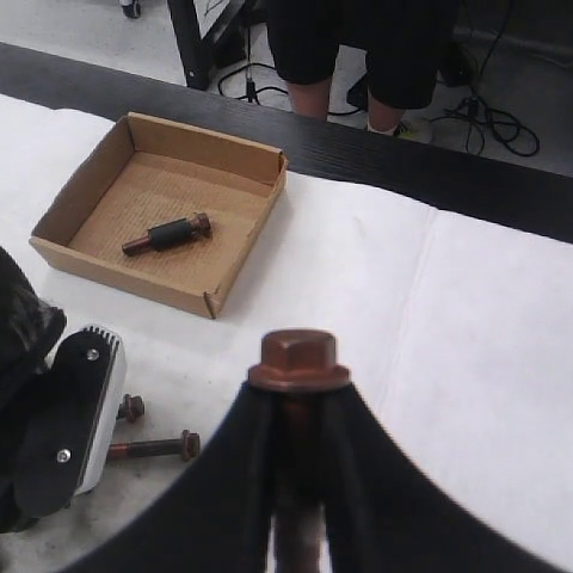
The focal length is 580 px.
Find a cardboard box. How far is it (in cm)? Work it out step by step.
Pixel: (155, 172)
Opposite edges: (72, 177), (255, 238)
Size in pixels = √((255 − 72)² + (238 − 177)²) = 193 px
Actual size ≈ 16.6 cm
Depth = focal length × actual size / size in pixels = 580 × 16.6 / 193 = 49.9 cm
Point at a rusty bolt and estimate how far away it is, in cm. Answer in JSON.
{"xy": [299, 363], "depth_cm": 11.0}
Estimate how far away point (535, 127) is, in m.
1.57
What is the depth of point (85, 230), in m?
0.50
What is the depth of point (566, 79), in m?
1.66
